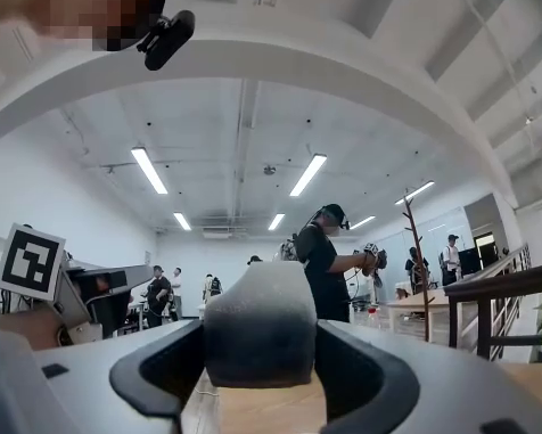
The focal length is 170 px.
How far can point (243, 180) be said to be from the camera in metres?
4.115

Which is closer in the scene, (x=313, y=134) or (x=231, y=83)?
(x=231, y=83)

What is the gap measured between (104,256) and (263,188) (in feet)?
14.482

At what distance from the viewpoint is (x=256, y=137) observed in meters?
3.160

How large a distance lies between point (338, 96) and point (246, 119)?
6.510 ft

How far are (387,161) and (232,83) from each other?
398.0cm

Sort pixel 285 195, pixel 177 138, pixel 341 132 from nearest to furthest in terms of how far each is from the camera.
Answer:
1. pixel 177 138
2. pixel 341 132
3. pixel 285 195

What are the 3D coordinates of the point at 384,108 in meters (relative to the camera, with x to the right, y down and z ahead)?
(0.806, -0.784, 1.037)

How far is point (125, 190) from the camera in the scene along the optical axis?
3506 mm

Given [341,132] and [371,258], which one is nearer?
[371,258]

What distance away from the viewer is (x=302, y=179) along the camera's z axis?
3.095 m

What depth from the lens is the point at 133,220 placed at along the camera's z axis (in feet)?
13.874

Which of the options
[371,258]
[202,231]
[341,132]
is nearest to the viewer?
[371,258]

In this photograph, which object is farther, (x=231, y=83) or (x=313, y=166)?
(x=313, y=166)

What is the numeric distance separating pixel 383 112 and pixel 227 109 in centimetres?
215.2

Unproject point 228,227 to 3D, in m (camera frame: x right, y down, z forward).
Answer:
(-1.509, 0.349, 5.971)

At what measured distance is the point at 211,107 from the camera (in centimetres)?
231.0

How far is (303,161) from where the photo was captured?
12.964ft

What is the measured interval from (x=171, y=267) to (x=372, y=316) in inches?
256.61

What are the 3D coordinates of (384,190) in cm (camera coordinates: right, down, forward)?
(378.9, -94.6, 531.3)

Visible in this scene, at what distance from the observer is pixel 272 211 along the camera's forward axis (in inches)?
245.13

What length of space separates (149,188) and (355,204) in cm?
662.5

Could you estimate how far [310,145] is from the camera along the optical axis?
11.441 ft
